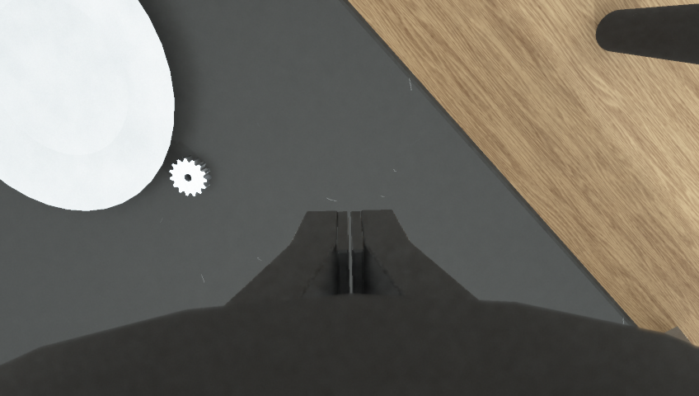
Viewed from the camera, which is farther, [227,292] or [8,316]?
[8,316]

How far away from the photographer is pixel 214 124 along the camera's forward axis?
1.114ft

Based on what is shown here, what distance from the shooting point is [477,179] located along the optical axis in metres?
0.32

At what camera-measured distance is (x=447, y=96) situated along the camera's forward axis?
1100 millimetres

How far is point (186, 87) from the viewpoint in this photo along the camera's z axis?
1.089 ft

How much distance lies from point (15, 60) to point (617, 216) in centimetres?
127.4

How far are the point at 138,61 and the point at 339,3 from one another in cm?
15.6

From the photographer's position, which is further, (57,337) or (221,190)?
(57,337)

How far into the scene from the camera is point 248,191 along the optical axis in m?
0.36

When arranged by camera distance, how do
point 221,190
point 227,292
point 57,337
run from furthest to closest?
point 57,337 > point 227,292 > point 221,190

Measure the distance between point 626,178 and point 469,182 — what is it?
996 millimetres

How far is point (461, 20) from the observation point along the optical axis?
1029 mm

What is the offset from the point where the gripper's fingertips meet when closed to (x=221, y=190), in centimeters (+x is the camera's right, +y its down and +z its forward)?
(-10.7, -2.0, 25.6)

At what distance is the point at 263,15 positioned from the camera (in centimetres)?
30.3

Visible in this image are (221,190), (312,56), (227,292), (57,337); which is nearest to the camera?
(312,56)

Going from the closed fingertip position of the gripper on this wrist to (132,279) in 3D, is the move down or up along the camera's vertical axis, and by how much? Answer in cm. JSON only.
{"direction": "down", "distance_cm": 6.5}

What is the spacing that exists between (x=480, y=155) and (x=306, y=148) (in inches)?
5.14

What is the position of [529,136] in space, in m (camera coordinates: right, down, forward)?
(0.463, -0.158, 1.102)

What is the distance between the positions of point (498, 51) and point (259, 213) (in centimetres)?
88.7

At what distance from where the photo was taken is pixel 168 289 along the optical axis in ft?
1.35

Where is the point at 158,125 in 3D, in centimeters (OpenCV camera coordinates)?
(-14.8, -5.6, 33.2)

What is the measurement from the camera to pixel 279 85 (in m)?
0.32

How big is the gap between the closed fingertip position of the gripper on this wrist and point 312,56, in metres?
0.23

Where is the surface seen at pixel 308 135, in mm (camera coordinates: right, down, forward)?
(-31, -48, 330)

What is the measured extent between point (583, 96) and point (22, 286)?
3.746 feet
